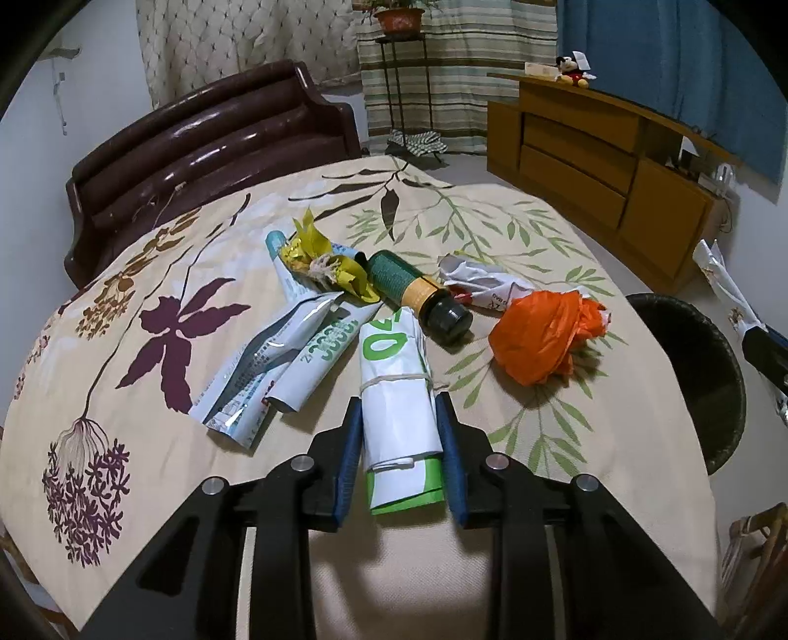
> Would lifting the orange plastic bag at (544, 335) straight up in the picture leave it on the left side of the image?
No.
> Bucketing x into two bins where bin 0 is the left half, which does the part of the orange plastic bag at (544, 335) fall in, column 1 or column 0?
Column 1.
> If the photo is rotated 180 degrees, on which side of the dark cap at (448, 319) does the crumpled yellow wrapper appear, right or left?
Right.
